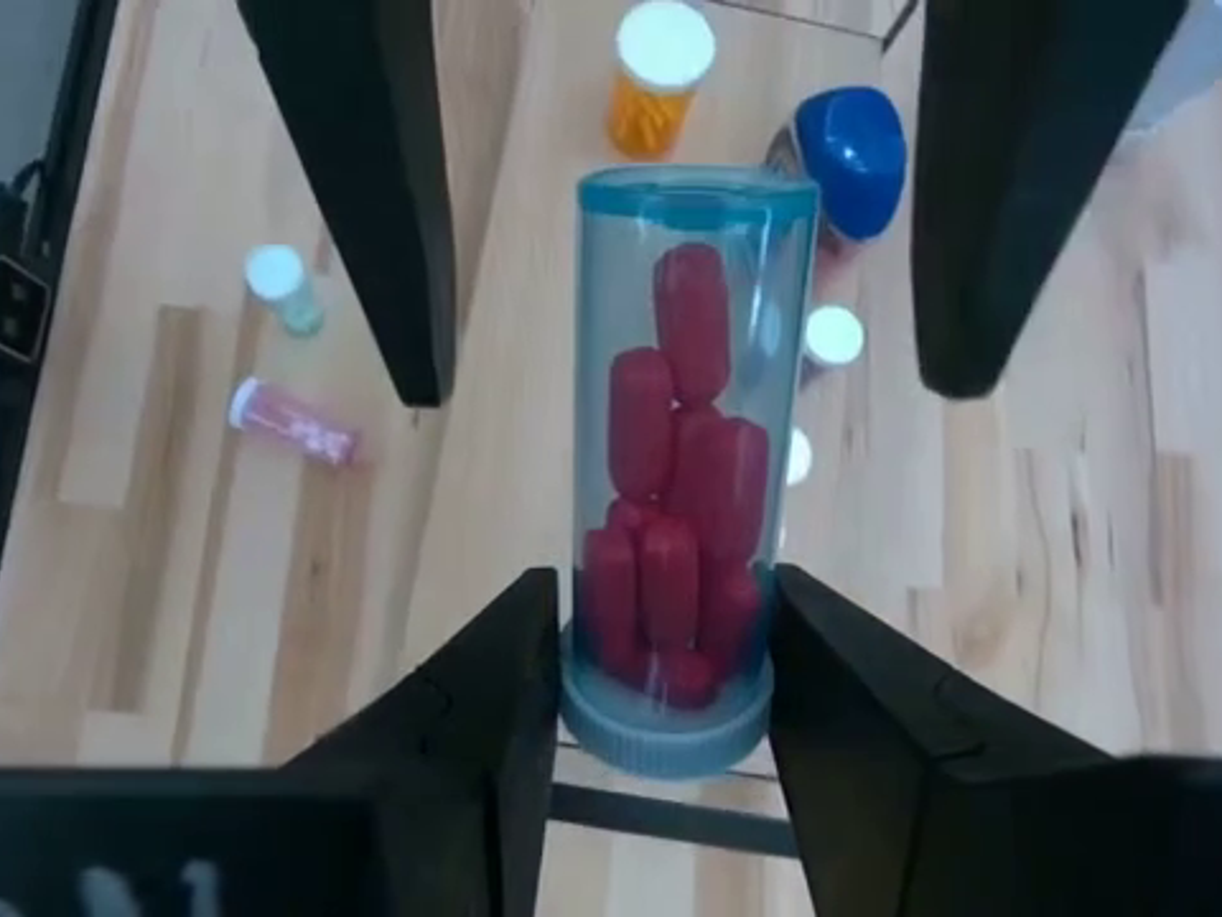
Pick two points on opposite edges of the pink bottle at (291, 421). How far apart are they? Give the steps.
Real size ≈ 6.5 cm
Opposite edges: (232, 396), (354, 447)
Size in the image = √((354 − 232)² + (447 − 396)²) = 132 px
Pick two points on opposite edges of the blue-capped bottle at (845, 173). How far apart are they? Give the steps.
Real size ≈ 6.9 cm
Opposite edges: (814, 94), (872, 239)
Size in the image = √((872 − 814)² + (239 − 94)²) = 156 px
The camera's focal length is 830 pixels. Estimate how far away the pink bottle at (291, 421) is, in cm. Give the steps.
Depth = focal length × real size / size in the image = 830 × 6.5 / 132 = 40.9 cm
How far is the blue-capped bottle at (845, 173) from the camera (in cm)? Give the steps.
Depth = focal length × real size / size in the image = 830 × 6.9 / 156 = 36.7 cm
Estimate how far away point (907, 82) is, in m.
0.510
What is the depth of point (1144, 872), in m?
0.043
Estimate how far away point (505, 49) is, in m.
0.492
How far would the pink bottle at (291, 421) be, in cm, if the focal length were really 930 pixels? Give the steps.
Depth = focal length × real size / size in the image = 930 × 6.5 / 132 = 45.8 cm
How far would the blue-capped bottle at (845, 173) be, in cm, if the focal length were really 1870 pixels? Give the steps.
Depth = focal length × real size / size in the image = 1870 × 6.9 / 156 = 82.7 cm
